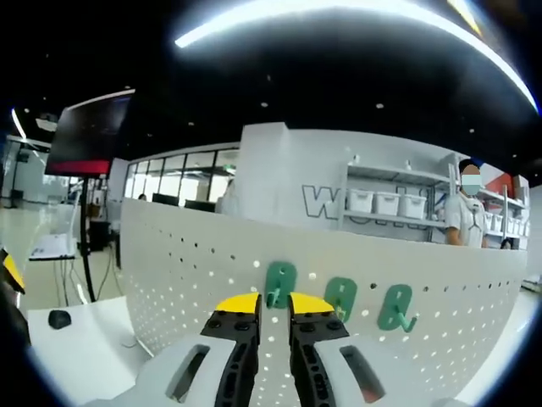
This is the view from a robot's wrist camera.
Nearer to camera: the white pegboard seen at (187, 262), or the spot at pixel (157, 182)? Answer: The white pegboard seen at (187, 262).
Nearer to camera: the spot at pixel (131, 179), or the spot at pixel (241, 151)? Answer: The spot at pixel (241, 151).
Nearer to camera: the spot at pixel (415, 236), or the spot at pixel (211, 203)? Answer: The spot at pixel (415, 236).
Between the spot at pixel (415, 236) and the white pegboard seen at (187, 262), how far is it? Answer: 9 feet.
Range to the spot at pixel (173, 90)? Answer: 6 feet.
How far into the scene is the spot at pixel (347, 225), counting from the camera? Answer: 8 feet.
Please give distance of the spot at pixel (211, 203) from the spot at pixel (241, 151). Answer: 4 feet.
